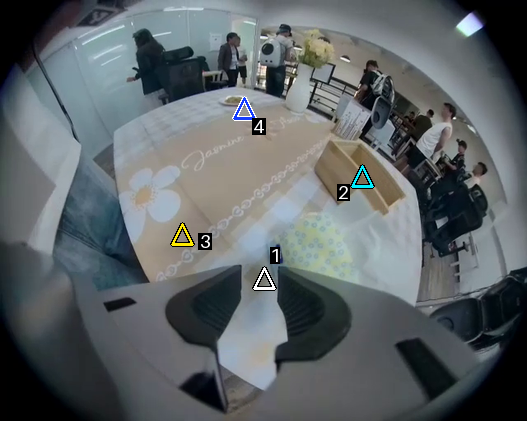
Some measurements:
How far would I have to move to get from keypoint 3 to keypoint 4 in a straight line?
52.6cm
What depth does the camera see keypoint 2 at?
16.6cm
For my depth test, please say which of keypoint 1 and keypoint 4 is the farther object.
keypoint 4
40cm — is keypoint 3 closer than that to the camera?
yep
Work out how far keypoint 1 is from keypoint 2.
21.7cm
